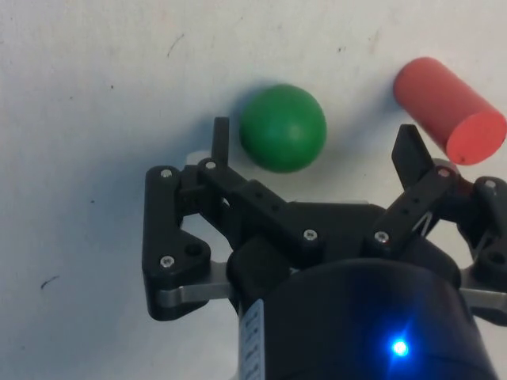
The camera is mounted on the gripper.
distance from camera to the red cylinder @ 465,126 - 21cm.
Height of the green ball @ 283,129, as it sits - 4cm.
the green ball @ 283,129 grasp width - 4cm.
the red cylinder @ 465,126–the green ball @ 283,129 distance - 8cm.
